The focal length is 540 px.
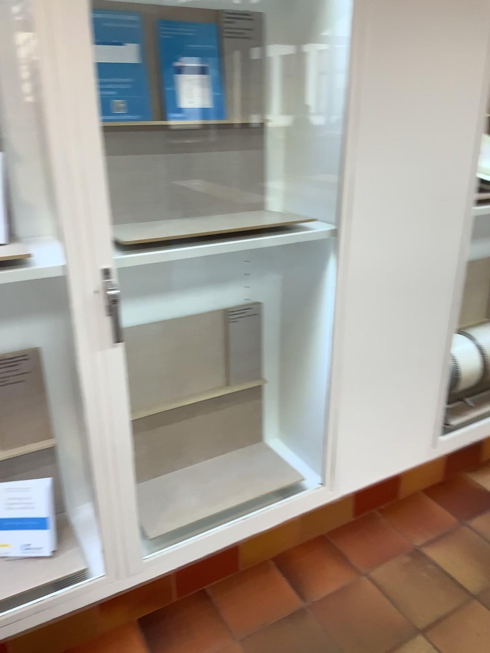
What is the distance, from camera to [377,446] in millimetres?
2133

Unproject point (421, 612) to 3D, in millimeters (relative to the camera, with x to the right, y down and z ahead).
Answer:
(556, 920, 1702)

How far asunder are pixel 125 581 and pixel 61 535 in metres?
0.25

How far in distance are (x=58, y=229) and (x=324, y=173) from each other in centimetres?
94

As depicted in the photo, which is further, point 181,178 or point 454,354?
point 454,354

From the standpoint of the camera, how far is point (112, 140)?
159 centimetres

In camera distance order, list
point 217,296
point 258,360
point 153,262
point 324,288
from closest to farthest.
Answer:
1. point 153,262
2. point 324,288
3. point 217,296
4. point 258,360

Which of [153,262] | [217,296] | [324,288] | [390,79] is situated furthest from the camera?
[217,296]

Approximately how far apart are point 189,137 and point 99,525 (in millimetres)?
1236

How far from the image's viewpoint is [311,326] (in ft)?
6.64

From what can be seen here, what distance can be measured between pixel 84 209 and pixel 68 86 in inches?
13.1

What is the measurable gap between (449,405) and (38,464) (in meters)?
1.66

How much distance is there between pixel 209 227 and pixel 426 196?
0.75 meters

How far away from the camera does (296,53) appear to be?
175 centimetres

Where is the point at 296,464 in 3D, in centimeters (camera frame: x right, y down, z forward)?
(20, 55, 207)

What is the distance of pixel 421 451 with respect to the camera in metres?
2.27

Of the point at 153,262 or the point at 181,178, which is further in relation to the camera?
the point at 181,178

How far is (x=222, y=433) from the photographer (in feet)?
7.00

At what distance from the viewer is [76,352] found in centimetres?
146

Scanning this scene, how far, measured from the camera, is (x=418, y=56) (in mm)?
1607

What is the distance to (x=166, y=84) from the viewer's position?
161 cm

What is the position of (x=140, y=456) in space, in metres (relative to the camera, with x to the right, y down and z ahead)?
(-0.37, 0.49, 1.95)

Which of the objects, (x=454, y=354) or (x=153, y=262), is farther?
(x=454, y=354)
